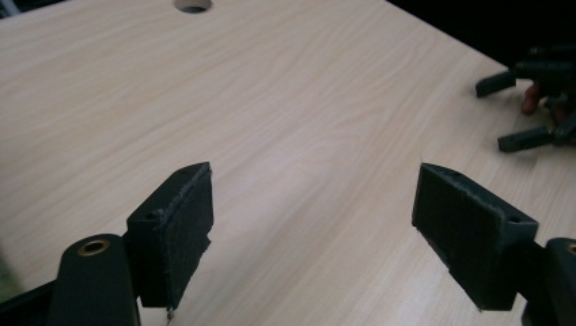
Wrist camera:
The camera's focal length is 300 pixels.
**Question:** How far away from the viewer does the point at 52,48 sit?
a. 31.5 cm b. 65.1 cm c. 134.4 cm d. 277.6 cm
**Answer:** a. 31.5 cm

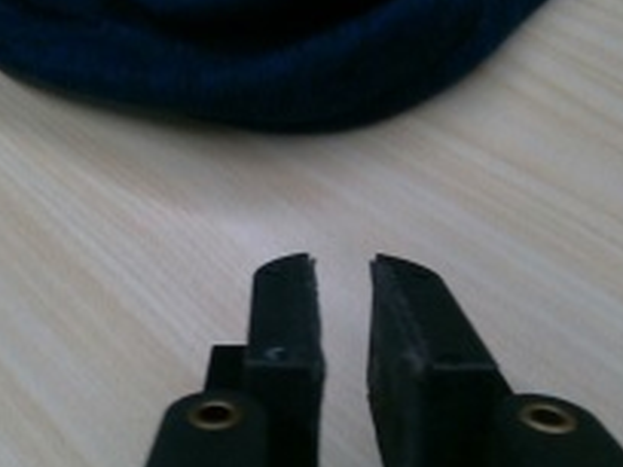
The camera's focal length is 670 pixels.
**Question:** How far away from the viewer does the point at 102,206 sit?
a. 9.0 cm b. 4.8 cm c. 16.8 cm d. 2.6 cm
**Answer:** c. 16.8 cm

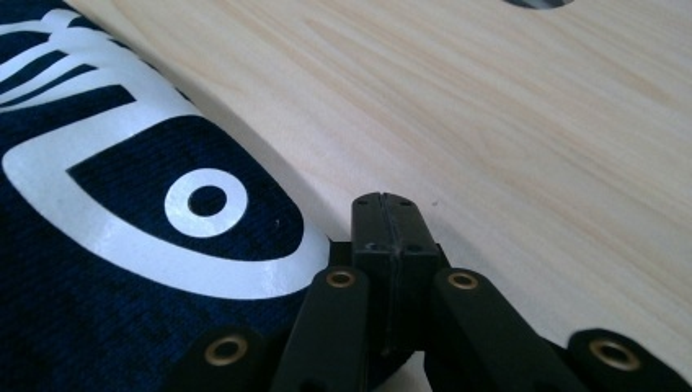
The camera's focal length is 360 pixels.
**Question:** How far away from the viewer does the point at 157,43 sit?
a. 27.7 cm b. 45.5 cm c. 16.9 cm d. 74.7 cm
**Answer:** c. 16.9 cm

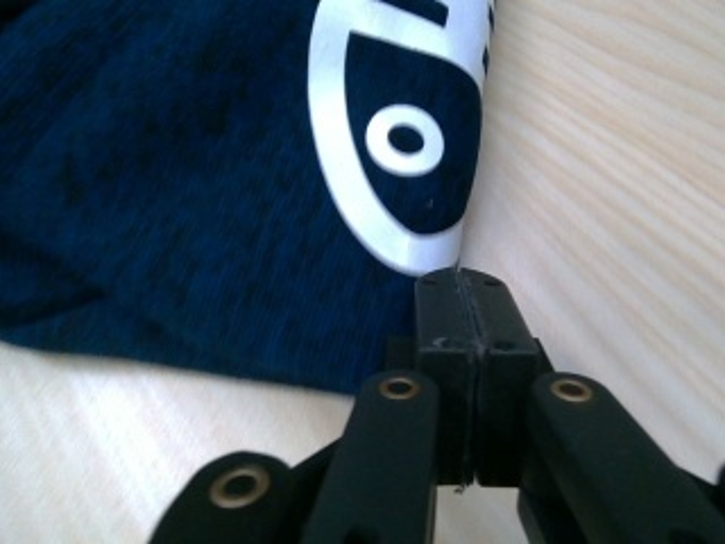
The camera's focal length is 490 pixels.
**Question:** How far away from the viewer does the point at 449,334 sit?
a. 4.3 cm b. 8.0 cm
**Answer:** b. 8.0 cm

